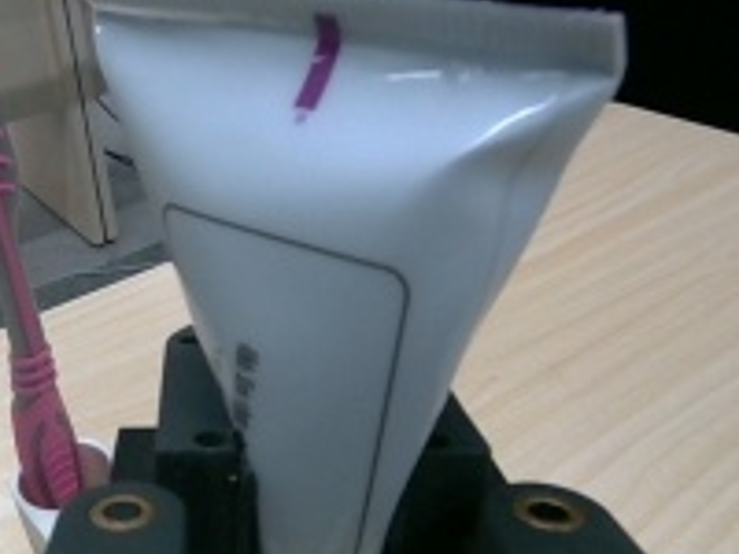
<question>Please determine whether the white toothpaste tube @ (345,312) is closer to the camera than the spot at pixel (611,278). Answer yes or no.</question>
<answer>yes</answer>
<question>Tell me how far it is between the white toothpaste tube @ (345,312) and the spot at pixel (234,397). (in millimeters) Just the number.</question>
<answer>15</answer>
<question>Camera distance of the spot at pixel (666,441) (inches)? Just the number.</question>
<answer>12.4</answer>
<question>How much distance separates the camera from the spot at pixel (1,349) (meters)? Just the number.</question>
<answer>0.350</answer>
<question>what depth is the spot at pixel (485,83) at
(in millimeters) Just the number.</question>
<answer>66</answer>
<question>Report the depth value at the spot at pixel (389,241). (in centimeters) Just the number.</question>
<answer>6.6</answer>
